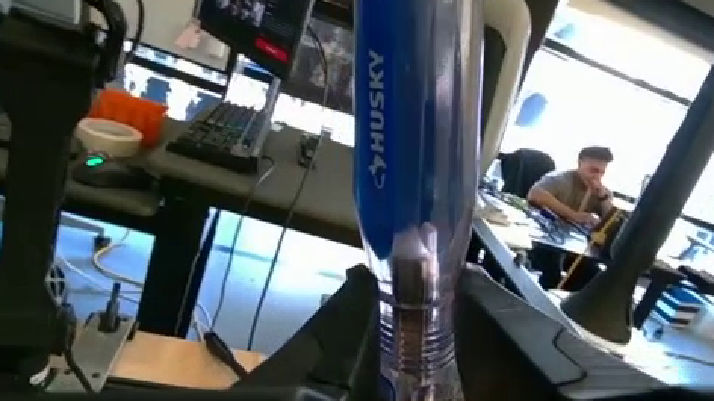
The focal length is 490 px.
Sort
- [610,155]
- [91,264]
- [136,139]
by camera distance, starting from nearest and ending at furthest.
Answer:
[136,139]
[91,264]
[610,155]

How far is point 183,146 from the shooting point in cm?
85.3

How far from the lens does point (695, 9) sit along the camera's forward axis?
3358 millimetres

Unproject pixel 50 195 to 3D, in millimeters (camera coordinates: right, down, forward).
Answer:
(-277, -4, 447)

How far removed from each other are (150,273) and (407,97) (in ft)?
2.940

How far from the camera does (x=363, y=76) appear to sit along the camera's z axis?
89 millimetres

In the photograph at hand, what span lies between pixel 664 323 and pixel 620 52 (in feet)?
6.622

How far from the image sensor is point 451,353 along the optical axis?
101 mm

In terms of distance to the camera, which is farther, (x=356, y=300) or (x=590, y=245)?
(x=590, y=245)

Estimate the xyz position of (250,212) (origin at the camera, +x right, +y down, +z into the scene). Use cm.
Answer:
(-17.8, 2.0, 82.4)

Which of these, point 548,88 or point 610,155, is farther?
point 548,88

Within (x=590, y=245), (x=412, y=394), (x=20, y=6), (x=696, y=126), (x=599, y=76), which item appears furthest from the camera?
(x=599, y=76)

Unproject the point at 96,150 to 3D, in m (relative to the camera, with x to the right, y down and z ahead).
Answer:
(-0.467, -0.089, 0.886)

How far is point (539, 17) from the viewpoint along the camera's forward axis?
3269 millimetres

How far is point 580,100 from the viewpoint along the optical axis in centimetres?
347.6

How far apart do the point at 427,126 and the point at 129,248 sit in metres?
2.542

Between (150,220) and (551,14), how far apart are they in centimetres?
322.4

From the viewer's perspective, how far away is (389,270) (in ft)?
0.312

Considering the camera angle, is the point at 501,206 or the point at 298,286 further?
the point at 298,286

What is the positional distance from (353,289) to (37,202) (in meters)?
0.456

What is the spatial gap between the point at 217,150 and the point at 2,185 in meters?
0.337

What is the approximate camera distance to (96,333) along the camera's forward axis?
64.2 centimetres

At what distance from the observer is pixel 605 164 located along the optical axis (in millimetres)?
2953
